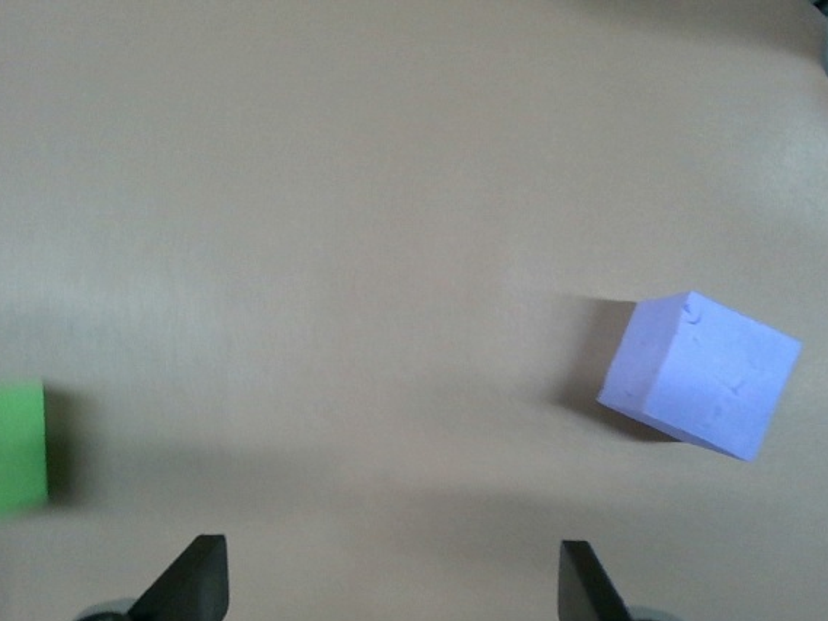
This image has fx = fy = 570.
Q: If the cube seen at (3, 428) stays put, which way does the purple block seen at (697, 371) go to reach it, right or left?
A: left
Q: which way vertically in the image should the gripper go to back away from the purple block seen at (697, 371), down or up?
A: down
